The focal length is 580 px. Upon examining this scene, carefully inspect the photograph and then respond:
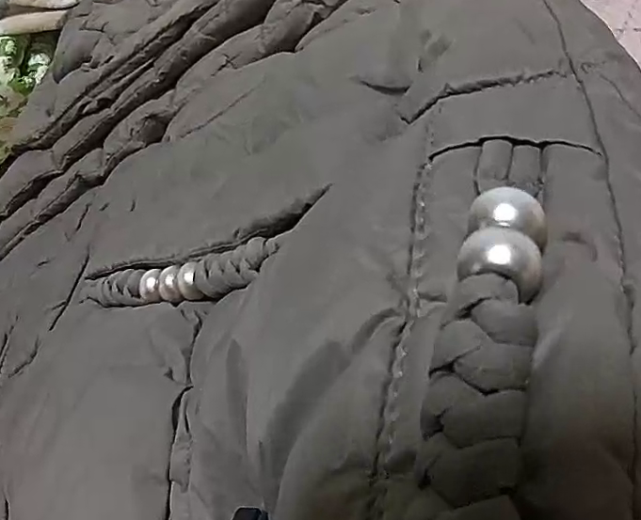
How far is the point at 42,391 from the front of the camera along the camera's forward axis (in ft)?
0.61

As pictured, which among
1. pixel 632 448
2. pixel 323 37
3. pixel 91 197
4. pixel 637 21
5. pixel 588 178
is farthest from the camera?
pixel 91 197

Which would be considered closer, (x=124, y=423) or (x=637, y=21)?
(x=124, y=423)

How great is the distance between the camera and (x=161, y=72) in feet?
1.11

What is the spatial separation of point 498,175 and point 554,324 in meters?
0.04

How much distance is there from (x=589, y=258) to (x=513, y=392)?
0.03m

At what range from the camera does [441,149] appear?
11.5 centimetres

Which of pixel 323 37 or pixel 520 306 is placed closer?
pixel 520 306

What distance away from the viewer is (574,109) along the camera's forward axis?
109 millimetres

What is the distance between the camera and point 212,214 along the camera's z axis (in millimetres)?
186

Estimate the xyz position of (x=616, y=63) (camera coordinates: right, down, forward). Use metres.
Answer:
(0.069, -0.051, 0.122)

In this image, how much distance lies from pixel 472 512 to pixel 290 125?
15.7 cm

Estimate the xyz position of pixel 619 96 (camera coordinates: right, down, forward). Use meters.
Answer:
(0.064, -0.039, 0.112)

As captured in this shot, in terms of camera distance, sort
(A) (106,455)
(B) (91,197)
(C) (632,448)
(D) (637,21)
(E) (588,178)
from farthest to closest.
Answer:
(B) (91,197) → (D) (637,21) → (A) (106,455) → (E) (588,178) → (C) (632,448)

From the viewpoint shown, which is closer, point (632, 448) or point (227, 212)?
point (632, 448)

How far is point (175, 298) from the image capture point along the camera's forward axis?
175 mm

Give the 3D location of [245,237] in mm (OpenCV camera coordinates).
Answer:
(-21, -7, 165)

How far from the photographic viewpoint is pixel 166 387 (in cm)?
14.9

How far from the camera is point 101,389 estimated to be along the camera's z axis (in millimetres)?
163

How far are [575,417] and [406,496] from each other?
0.078 feet

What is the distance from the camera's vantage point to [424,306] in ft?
0.29

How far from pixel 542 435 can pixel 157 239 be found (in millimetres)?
163

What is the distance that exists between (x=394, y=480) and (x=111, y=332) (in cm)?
13.7
